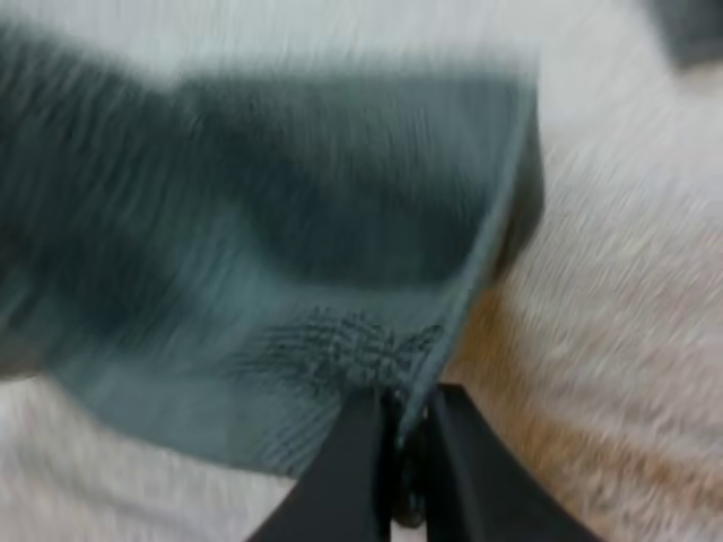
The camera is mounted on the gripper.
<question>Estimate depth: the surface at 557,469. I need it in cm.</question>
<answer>It's roughly 29.7 centimetres from the lens.</answer>
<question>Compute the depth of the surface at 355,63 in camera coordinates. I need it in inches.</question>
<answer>14.5 inches, roughly.</answer>
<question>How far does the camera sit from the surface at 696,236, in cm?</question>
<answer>31.5 centimetres, roughly.</answer>
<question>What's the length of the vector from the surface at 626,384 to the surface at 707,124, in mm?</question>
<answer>131 millimetres</answer>
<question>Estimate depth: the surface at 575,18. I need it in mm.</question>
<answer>I'd say 351 millimetres.</answer>
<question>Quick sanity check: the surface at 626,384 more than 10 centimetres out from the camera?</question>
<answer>Yes.</answer>
